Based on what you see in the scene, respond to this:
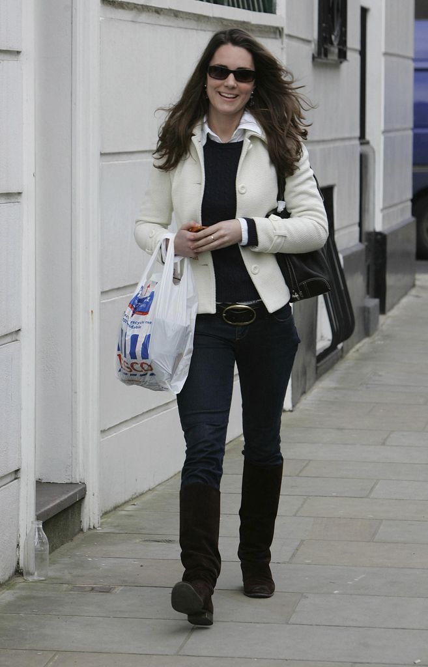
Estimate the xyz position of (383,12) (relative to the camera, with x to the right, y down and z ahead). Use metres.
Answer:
(1.53, -2.91, 23.50)

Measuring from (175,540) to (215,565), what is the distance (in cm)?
231

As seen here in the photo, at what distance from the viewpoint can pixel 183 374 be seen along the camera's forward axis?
8.00m

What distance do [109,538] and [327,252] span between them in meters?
7.49

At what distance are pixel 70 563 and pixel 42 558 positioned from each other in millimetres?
417

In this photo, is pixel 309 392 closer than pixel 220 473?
No

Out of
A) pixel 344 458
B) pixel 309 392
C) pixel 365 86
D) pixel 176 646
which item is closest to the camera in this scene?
pixel 176 646

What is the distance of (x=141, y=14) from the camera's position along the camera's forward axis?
1134 centimetres

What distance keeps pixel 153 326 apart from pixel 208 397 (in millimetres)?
310

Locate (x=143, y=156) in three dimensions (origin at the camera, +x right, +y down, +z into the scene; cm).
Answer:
(-31, -79, 1162)

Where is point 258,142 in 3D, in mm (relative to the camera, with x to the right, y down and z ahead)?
(141, -605, 8250)

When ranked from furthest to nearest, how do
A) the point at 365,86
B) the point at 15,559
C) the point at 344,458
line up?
the point at 365,86
the point at 344,458
the point at 15,559

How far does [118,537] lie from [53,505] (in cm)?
66

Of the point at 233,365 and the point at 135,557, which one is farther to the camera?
the point at 135,557

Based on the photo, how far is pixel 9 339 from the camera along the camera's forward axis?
896cm

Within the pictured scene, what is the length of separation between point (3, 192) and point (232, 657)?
1.92 metres

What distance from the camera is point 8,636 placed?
8102 millimetres

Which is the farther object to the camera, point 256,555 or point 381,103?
point 381,103

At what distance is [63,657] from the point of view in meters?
7.72

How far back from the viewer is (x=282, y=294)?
8.23m

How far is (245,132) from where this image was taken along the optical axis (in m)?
8.23

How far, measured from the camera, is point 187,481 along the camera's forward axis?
805cm

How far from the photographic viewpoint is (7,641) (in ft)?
26.3
